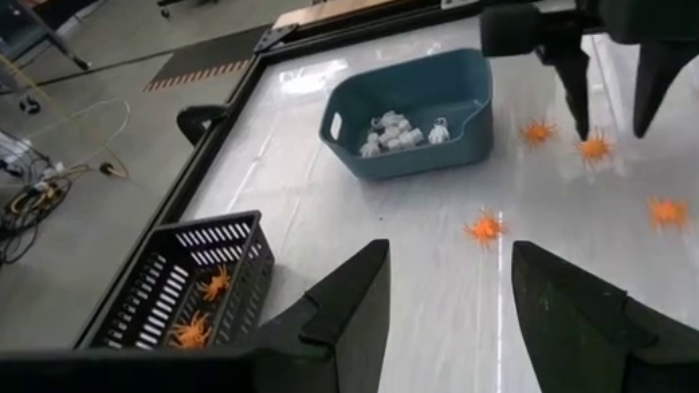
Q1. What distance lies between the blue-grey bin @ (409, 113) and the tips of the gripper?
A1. The fingertips are 35.0 cm from the blue-grey bin.

